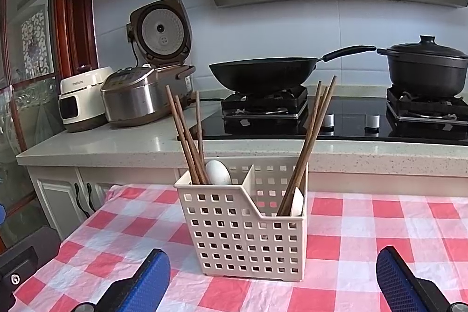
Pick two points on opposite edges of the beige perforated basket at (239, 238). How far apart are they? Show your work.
Actual size ≈ 15.9 cm
Edge pixels: (240, 159), (240, 276)
Size in pixels = 276 - 159 = 117 px
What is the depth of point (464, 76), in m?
0.597
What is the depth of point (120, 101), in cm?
81.1
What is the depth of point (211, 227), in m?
0.342
